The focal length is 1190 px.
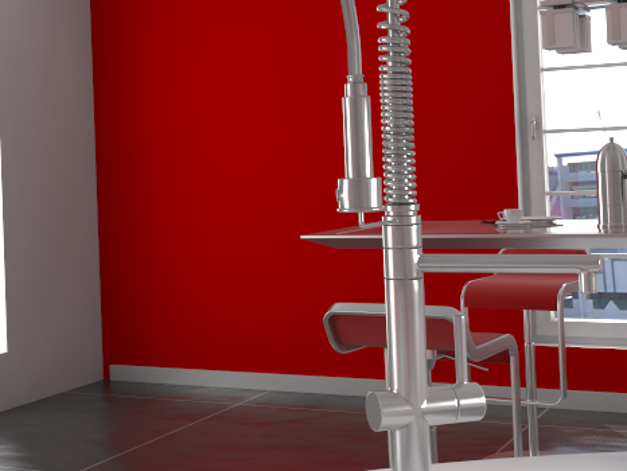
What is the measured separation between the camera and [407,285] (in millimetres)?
1269

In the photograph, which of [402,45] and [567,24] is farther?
[567,24]

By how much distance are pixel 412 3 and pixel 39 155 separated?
2190mm

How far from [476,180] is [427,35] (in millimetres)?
787

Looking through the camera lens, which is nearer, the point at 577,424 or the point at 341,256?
the point at 577,424

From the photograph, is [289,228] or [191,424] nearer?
[191,424]

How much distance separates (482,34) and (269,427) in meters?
2.21

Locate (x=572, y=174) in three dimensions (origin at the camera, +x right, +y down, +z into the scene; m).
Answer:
(1.27, -0.31, 6.05)

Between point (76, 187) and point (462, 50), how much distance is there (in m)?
2.35

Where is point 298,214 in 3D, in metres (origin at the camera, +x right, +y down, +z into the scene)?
(-0.09, -0.11, 6.51)

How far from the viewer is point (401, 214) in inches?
49.9

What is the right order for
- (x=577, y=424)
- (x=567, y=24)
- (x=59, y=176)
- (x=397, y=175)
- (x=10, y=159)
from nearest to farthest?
(x=397, y=175), (x=567, y=24), (x=577, y=424), (x=10, y=159), (x=59, y=176)

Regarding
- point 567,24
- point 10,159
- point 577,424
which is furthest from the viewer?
point 10,159

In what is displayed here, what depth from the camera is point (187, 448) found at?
532 centimetres

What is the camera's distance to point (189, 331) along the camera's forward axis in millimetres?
6836

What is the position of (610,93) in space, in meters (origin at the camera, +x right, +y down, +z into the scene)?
(1.44, -0.70, 5.94)

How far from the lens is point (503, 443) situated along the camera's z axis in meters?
5.33

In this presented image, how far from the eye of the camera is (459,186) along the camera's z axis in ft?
20.2

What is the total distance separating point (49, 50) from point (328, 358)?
231 centimetres

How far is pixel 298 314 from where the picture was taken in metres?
6.56

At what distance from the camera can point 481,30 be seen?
19.8ft

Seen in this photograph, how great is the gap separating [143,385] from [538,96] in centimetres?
273

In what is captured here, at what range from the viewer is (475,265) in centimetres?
125
